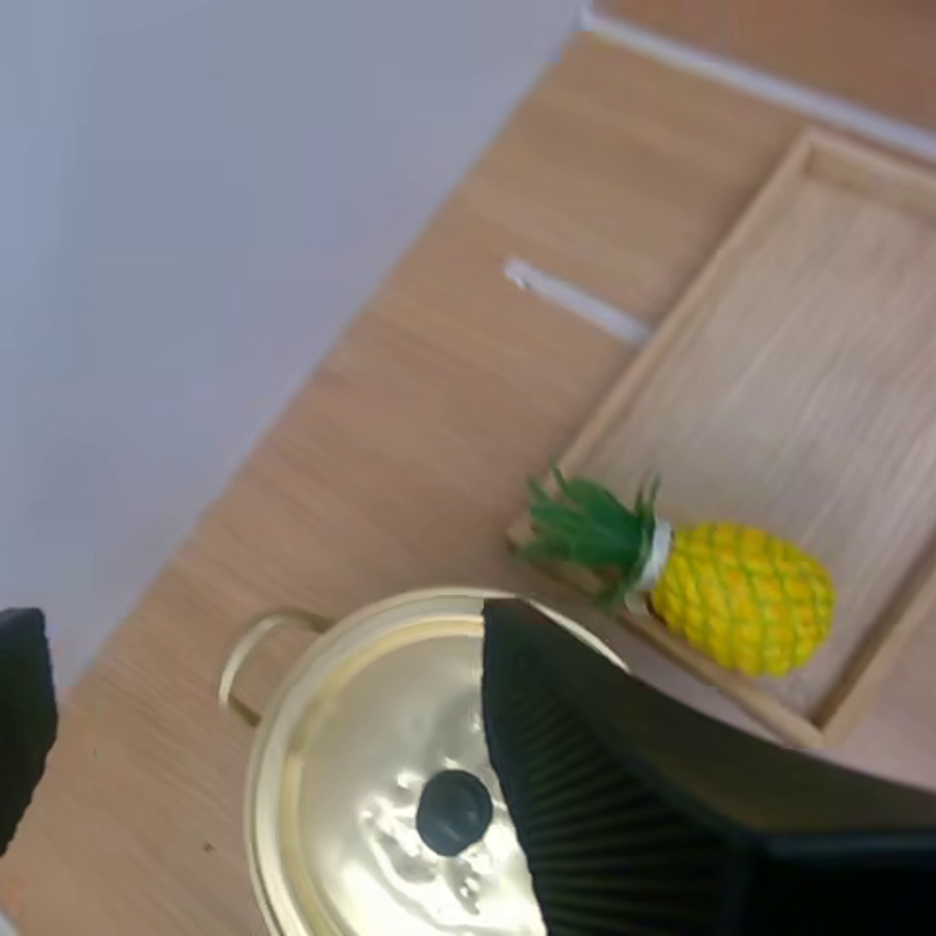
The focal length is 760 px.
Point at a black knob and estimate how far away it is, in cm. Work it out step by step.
Pixel: (453, 810)
Endpoints: (434, 851), (472, 774)
Size in pixels = √((472 - 434)² + (851 - 774)²) = 86 px
Real size ≈ 3.0 cm
Distance from the camera = focal length × real size / size in pixels = 760 × 3.0 / 86 = 26.5 cm
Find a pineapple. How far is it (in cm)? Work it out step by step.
Pixel: (747, 599)
Endpoints: (532, 503), (825, 636)
Size in pixels = √((825 - 532)² + (636 - 503)²) = 322 px
Real size ≈ 12.1 cm
Distance from the camera = focal length × real size / size in pixels = 760 × 12.1 / 322 = 28.6 cm
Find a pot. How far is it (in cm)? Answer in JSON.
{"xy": [379, 833], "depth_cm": 29.3}
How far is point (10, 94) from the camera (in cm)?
20.4
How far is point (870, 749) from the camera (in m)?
0.323
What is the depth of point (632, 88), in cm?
43.7
